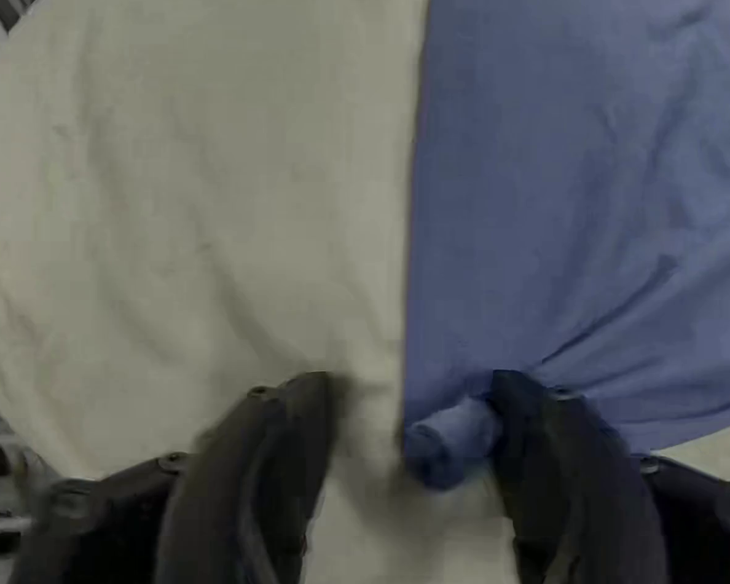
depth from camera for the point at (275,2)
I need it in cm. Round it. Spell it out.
Fifteen centimetres
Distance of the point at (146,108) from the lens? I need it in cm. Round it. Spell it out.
Fifteen centimetres
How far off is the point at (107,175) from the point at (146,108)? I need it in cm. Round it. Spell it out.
Four centimetres
